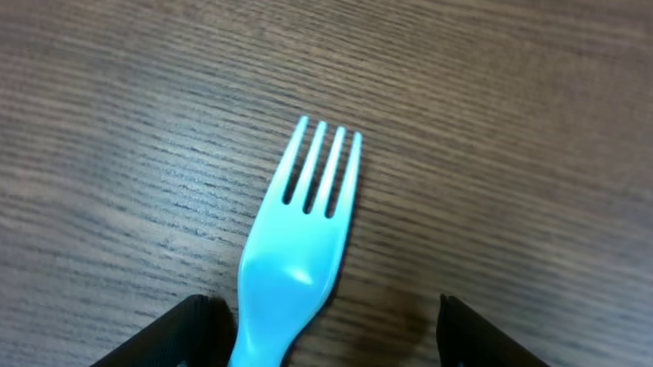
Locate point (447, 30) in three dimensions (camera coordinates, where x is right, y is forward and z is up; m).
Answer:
(0.040, 0.122, 0.051)

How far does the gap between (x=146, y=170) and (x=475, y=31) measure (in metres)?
0.114

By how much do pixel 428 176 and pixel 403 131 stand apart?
1.6cm

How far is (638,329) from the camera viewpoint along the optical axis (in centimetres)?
10.8

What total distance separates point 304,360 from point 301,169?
5.4cm

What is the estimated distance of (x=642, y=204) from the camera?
0.115m

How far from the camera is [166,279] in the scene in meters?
0.105

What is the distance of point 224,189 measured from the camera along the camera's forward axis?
11.0 cm

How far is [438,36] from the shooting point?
122mm

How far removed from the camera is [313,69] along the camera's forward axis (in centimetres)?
11.8

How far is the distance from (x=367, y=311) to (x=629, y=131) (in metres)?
0.102

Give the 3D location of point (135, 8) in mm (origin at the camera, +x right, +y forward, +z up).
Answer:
(-61, 119, 56)

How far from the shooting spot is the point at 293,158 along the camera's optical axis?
111mm

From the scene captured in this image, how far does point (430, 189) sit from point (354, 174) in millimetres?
24

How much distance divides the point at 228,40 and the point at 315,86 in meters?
0.031

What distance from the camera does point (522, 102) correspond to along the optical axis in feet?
0.391

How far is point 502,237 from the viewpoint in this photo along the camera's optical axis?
0.366 feet

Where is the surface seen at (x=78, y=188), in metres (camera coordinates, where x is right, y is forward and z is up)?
(-0.072, 0.108, -0.001)
